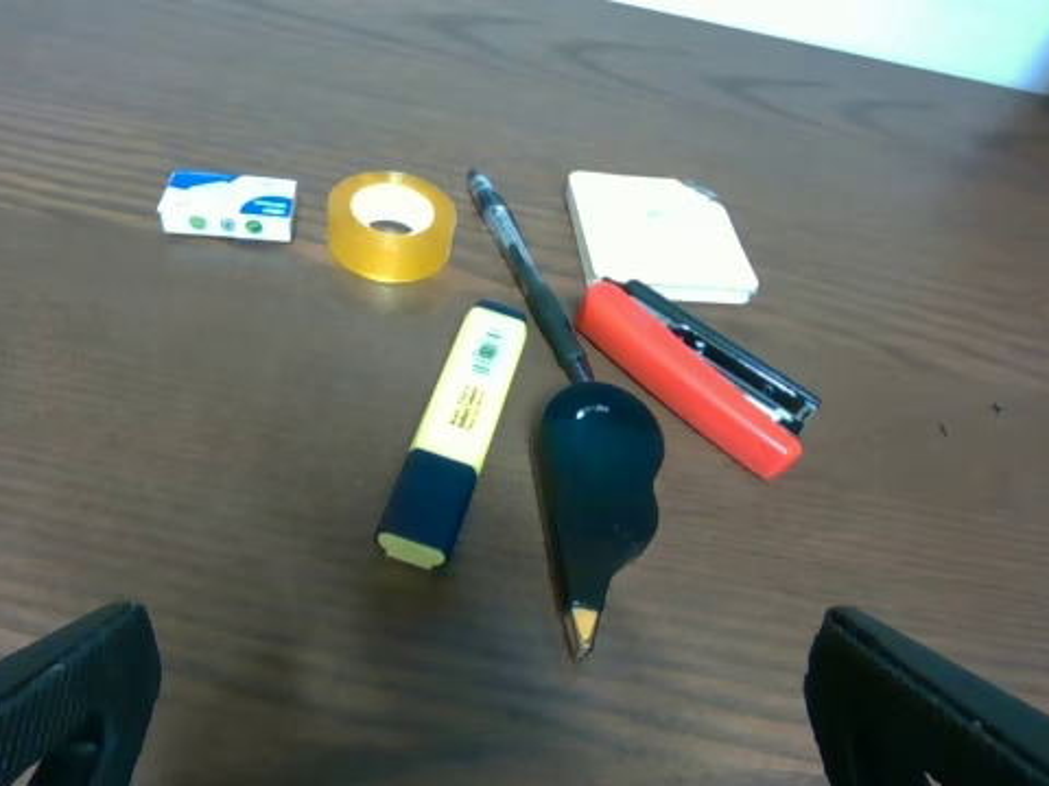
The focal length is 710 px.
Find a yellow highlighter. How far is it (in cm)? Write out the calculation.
Location: (431, 498)
Edges: (419, 421), (487, 445)
Size in the image = sqrt((487 - 419)**2 + (445 - 421)**2) = 72 px
Physical size ~ 2.4 cm
Distance = focal length * physical size / size in the image = 710 * 2.4 / 72 = 23.7 cm
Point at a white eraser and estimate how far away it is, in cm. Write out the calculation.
Location: (217, 206)
Edges: (161, 199), (293, 211)
Size in the image = sqrt((293 - 161)**2 + (211 - 199)**2) = 133 px
Physical size ~ 5.4 cm
Distance = focal length * physical size / size in the image = 710 * 5.4 / 133 = 28.8 cm
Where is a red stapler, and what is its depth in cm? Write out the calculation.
Location: (722, 389)
Edges: (586, 301), (800, 444)
Size in the image = sqrt((800 - 586)**2 + (444 - 301)**2) = 257 px
Physical size ~ 9.8 cm
Distance = focal length * physical size / size in the image = 710 * 9.8 / 257 = 27.1 cm
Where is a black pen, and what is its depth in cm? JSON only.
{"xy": [551, 324], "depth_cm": 29.3}
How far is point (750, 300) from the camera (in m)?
0.340
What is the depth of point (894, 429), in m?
0.302
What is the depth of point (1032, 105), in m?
0.553
